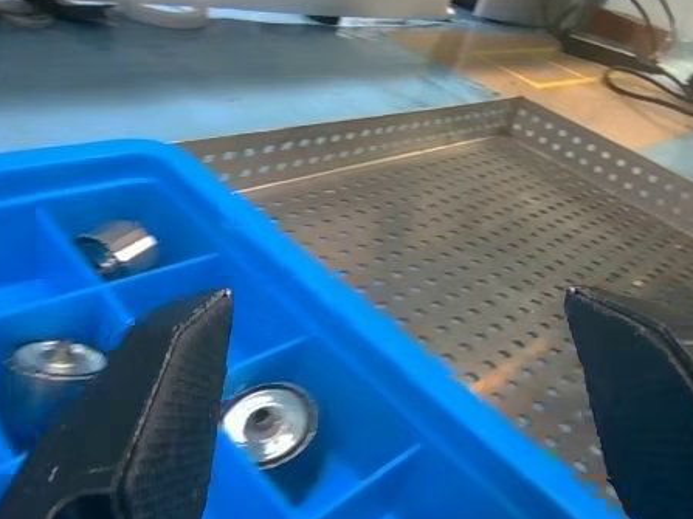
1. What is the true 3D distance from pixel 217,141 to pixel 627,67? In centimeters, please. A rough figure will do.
85 centimeters
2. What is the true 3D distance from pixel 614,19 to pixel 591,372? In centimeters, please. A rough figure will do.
113 centimeters
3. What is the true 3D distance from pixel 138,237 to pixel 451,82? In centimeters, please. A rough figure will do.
52 centimeters
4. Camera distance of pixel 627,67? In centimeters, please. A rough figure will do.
97 centimeters
